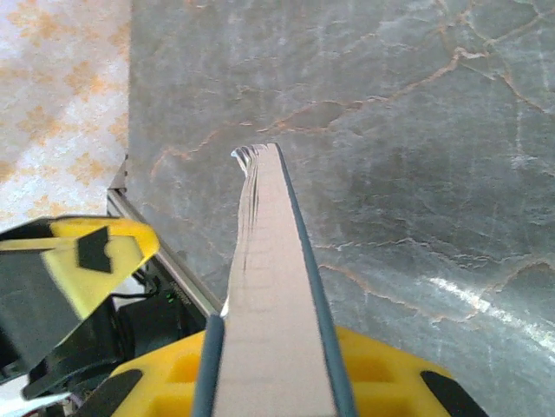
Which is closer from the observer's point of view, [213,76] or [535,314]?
[535,314]

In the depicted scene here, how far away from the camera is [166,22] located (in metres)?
0.36

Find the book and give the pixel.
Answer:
(264, 287)

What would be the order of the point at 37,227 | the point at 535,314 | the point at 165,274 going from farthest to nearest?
the point at 165,274, the point at 37,227, the point at 535,314

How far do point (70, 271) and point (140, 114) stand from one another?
13.89 inches

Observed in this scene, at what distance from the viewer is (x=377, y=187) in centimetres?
19.0

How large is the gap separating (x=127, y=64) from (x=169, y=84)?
23.5cm

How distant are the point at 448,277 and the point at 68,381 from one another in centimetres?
32.9

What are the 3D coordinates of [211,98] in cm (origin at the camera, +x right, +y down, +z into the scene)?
(-6.5, -9.9, 31.3)

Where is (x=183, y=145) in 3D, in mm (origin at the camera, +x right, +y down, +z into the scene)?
(-105, -65, 365)

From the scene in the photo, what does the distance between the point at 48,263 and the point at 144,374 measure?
0.11m

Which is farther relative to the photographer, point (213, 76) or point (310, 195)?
point (213, 76)

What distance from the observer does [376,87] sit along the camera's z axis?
0.18 m

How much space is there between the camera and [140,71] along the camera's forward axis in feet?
1.44

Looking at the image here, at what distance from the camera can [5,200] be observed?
0.52 m

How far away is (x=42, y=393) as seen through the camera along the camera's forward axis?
292 millimetres

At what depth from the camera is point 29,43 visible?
1.522ft

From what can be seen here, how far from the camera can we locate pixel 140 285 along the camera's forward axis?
0.48m
